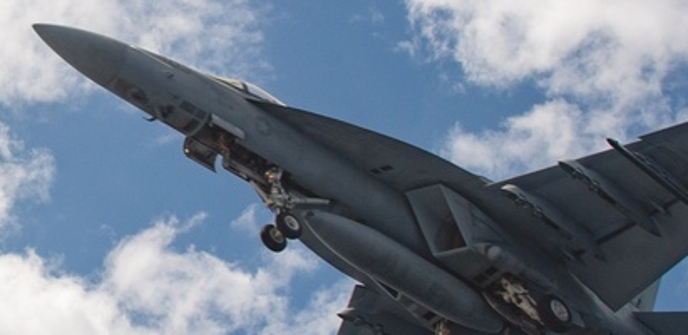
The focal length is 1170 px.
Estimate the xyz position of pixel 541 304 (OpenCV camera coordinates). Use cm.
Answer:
(397, 277, 2402)

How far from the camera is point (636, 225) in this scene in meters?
24.9

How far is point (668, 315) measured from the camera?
27.0 meters

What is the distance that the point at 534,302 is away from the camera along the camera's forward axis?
23.9 meters

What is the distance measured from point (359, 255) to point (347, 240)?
405 mm

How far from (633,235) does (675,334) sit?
3373 mm

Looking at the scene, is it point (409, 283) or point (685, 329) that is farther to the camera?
point (685, 329)

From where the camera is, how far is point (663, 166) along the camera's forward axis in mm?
24057

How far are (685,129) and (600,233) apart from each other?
291 centimetres

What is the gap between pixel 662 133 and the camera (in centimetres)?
2384

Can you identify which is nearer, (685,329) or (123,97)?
(123,97)

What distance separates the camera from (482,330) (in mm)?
24497

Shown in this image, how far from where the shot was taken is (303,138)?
23109 millimetres

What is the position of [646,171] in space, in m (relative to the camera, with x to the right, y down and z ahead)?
(5.96, 0.09, 23.75)

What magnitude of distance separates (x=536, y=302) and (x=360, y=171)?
4.42 meters

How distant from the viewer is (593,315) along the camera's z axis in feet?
81.9

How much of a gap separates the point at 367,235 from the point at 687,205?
6.89 m

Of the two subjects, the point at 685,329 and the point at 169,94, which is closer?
the point at 169,94

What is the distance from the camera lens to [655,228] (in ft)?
80.2

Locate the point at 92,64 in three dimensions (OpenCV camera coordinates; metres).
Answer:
(-4.61, -1.90, 21.22)

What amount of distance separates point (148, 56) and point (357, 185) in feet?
16.1
